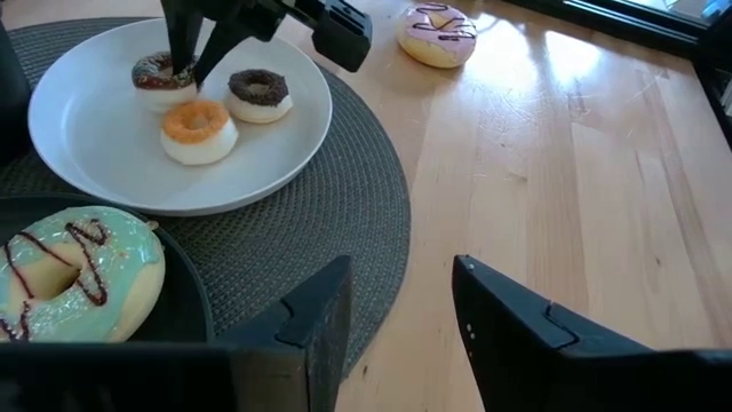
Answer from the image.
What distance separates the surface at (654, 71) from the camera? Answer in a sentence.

The z-distance from the camera to the surface at (654, 71) is 48.3 cm.

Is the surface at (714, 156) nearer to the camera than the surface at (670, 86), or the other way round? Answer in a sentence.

Depth-wise, of the surface at (670, 86) and the surface at (714, 156), the nearer is the surface at (714, 156).

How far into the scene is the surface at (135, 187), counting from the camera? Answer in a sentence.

The distance between the lens and the surface at (135, 187) is 23.4 cm.

